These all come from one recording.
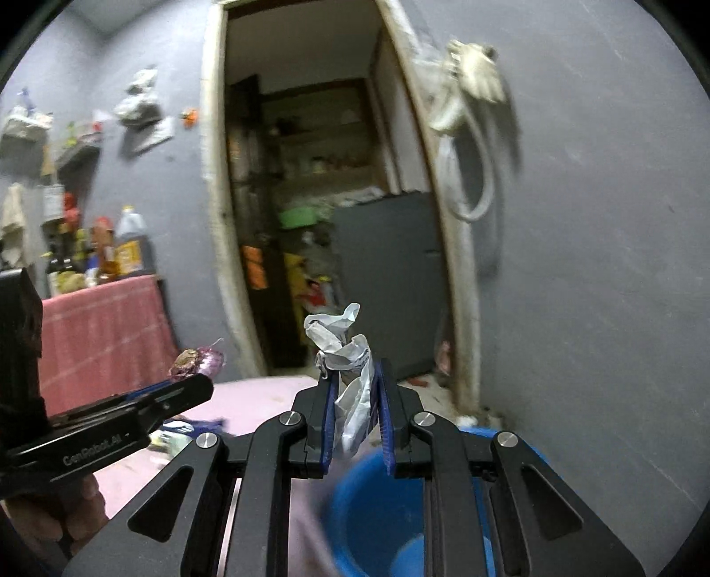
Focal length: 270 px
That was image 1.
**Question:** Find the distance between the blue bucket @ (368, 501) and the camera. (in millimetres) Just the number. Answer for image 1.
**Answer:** 301

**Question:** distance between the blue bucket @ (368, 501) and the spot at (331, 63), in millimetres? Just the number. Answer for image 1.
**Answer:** 2363

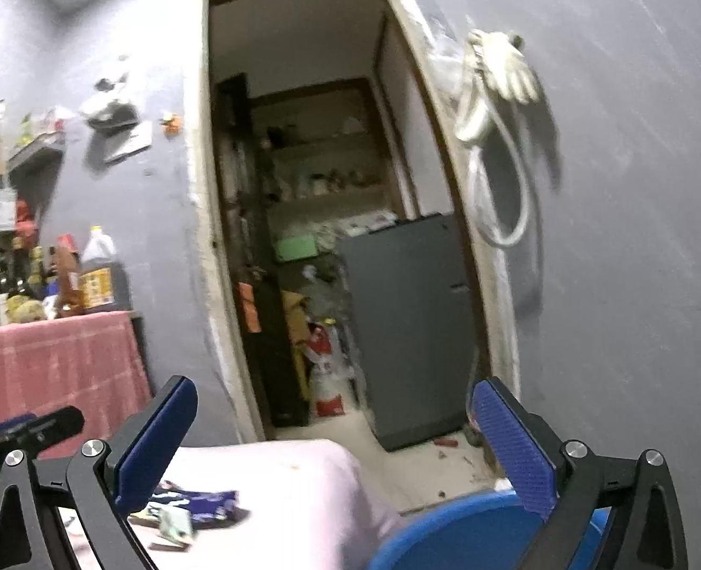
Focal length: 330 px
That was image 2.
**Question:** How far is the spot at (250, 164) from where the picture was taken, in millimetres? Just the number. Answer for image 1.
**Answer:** 1469

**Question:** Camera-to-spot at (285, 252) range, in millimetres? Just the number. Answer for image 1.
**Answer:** 1707

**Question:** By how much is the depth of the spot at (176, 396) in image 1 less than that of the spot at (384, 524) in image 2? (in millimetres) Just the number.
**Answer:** 252

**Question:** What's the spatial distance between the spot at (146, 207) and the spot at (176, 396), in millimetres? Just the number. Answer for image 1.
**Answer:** 894

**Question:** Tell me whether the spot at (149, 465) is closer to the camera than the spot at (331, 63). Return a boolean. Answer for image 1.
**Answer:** True

